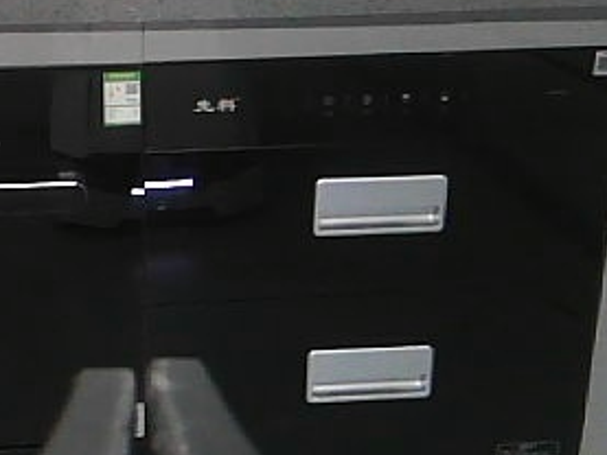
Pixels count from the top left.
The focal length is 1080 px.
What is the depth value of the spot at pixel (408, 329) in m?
About 1.39 metres

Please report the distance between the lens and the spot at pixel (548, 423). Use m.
About 1.54 metres

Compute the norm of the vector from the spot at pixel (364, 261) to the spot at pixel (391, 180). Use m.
About 0.11 metres

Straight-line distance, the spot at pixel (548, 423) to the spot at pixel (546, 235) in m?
About 0.30 metres

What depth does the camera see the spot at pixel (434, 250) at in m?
About 1.35 metres

